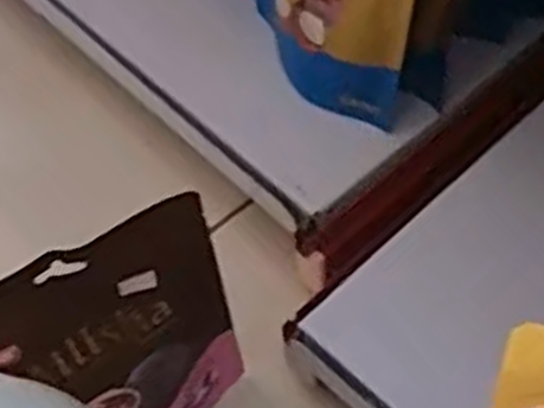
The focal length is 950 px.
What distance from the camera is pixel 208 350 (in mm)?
652

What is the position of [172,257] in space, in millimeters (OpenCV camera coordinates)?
(-57, 31, 545)

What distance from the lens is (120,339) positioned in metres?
0.565

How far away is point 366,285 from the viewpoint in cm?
64.5

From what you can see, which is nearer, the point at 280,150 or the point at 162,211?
the point at 162,211

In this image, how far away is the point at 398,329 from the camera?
25.93 inches

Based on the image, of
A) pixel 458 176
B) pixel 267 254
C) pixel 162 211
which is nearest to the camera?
pixel 162 211

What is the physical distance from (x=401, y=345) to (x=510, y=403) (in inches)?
12.45

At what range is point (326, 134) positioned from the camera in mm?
798

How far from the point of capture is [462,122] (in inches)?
27.38

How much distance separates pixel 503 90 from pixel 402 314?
0.190m

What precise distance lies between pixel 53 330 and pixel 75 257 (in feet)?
0.170

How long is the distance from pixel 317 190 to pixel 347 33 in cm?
18.1

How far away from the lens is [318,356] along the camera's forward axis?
2.003ft

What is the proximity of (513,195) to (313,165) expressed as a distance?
0.627ft

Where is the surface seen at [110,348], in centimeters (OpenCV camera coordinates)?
(-9.6, 8.6, 56.6)

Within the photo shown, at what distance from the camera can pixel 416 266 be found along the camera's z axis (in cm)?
65.9

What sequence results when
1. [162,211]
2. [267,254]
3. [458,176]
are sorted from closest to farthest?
1. [162,211]
2. [458,176]
3. [267,254]

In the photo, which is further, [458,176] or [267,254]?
[267,254]

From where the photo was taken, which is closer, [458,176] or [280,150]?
[458,176]

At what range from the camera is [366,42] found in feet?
2.112

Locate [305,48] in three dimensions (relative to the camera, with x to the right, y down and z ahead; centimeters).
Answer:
(2.4, -11.3, 68.3)

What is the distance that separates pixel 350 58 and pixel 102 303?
252 mm
